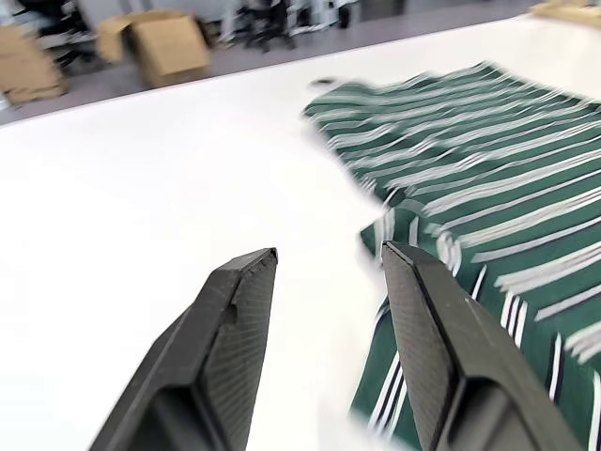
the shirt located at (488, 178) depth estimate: 25.4cm
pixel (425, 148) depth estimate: 29.2cm
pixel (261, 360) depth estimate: 8.1cm
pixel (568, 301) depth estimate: 17.1cm
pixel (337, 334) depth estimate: 16.3cm
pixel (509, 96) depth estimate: 38.1cm
